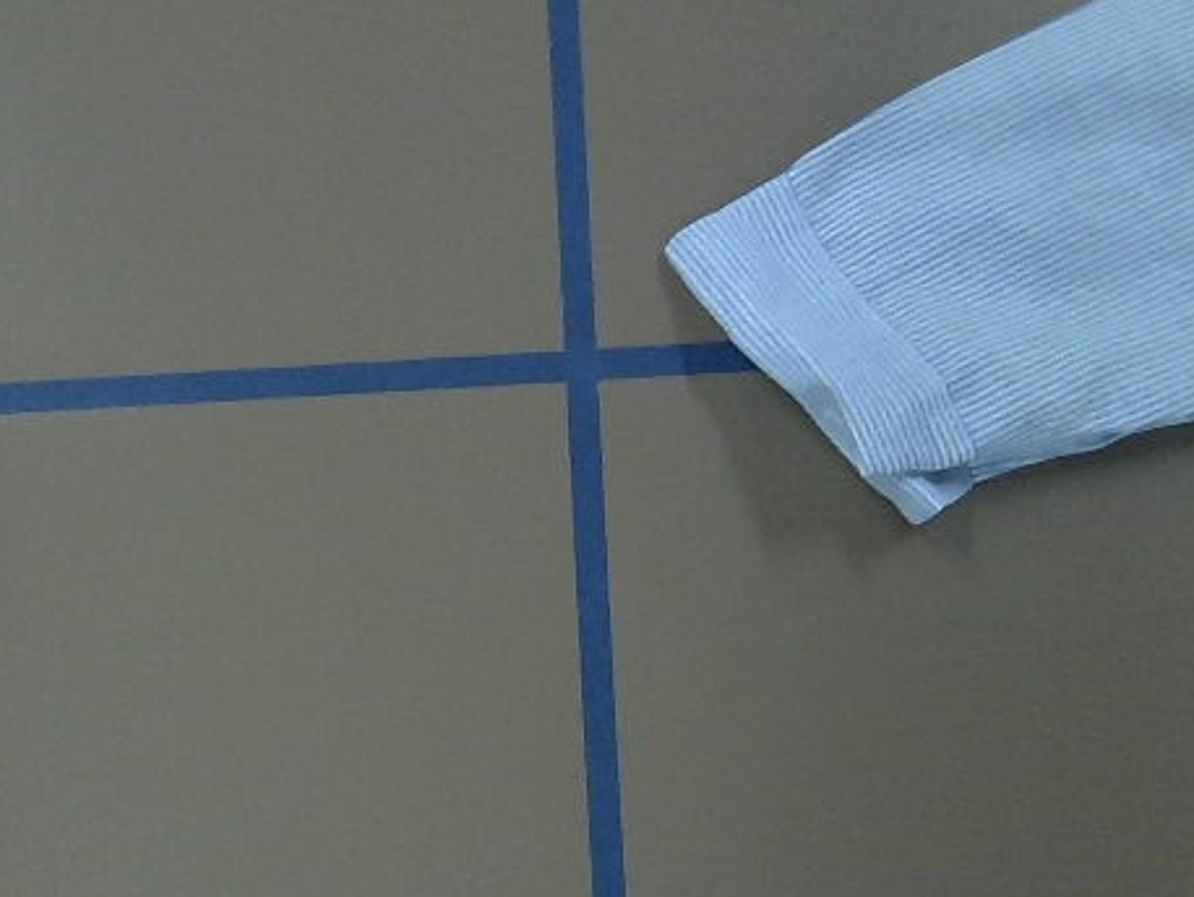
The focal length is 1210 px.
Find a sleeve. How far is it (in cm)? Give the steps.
Location: (1023, 269)
Edge pixels: (963, 65), (1142, 428)
Size in pixels = sqrt((1142 - 963)^2 + (428 - 65)^2) = 405 px
Physical size: about 12.4 cm
Depth = focal length * physical size / size in pixels = 1210 * 12.4 / 405 = 37.0 cm
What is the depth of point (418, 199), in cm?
38.3
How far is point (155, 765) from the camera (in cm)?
37.4
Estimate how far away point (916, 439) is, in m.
0.350
